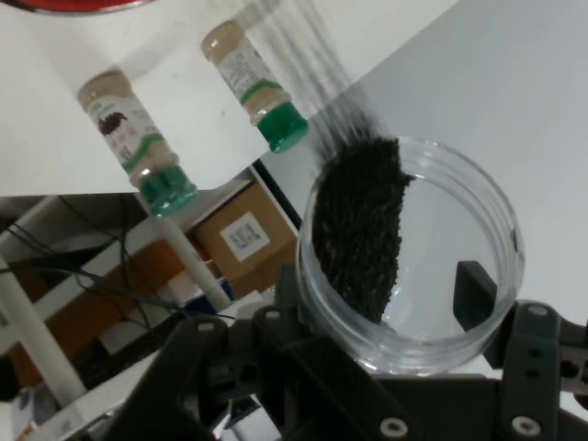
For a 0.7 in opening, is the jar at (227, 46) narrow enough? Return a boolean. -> false
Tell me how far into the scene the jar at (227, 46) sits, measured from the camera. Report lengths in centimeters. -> 42.1
